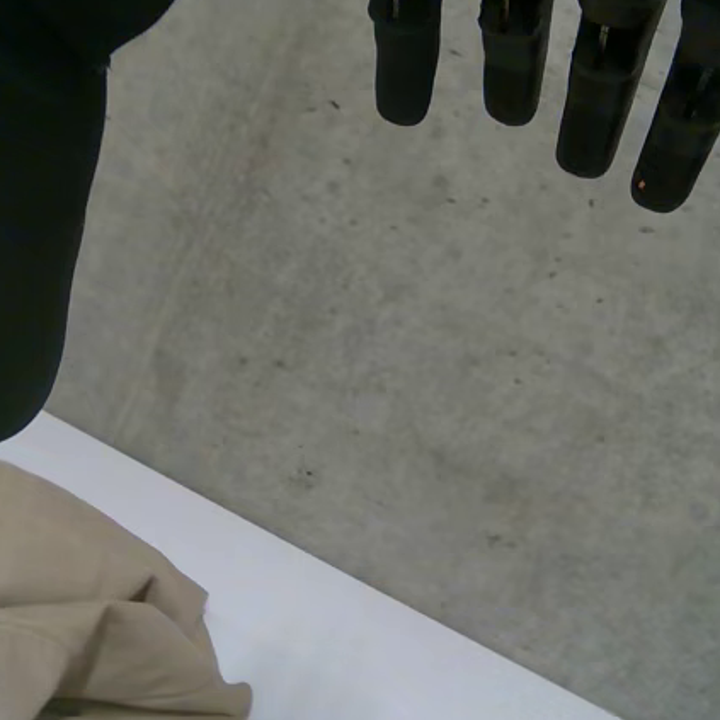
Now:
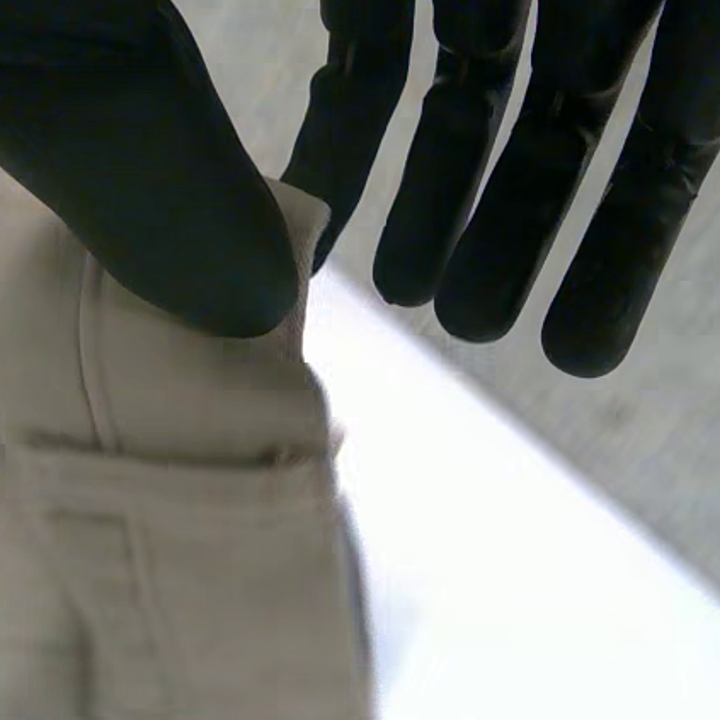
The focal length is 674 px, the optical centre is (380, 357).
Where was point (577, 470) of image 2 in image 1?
[285, 532]
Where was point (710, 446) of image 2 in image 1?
[386, 486]
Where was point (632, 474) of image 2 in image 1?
[330, 524]
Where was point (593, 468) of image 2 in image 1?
[297, 527]
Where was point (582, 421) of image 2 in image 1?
[279, 487]
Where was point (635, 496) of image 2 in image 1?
[337, 543]
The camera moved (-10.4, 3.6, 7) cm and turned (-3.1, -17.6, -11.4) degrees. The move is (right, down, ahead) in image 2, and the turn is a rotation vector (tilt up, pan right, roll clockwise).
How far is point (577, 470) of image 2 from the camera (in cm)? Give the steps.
Same point in image 1: (285, 532)
Lens distortion: small
Corrected for the turn = (285, 532) rotated by (3.1, 17.6, 11.4) degrees = (463, 492)
Disparity in x = 463 - 577 = -114 px
Pixels from centre = 463 - 380 = 83 px
Depth = (focal length × move right - pixels from centre × move ahead) / disparity = (674 × (-10.4) - 83 × 7) / (-114) = (-7009.6 - 581) / (-114) = -7590.6 / (-114) = 66.6 cm
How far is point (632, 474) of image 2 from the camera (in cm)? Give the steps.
Same point in image 1: (330, 524)
Lens distortion: small
Corrected for the turn = (330, 524) rotated by (3.1, 17.6, 11.4) degrees = (509, 496)
Disparity in x = 509 - 632 = -123 px
Pixels from centre = 509 - 380 = 129 px
Depth = (focal length × move right - pixels from centre × move ahead) / disparity = (674 × (-10.4) - 129 × 7) / (-123) = (-7009.6 - 903) / (-123) = -7912.6 / (-123) = 64.3 cm
